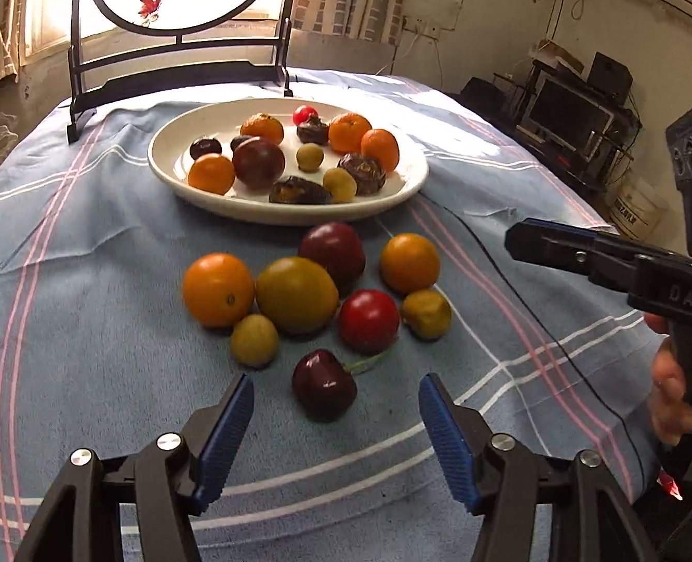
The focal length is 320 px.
the surface at (x=213, y=356) depth - 14.5 centimeters.
true distance the surface at (x=98, y=371) to the surface at (x=560, y=216) - 49.8 centimeters.
dist the surface at (x=220, y=70) to the surface at (x=213, y=356) - 49.1 centimeters.
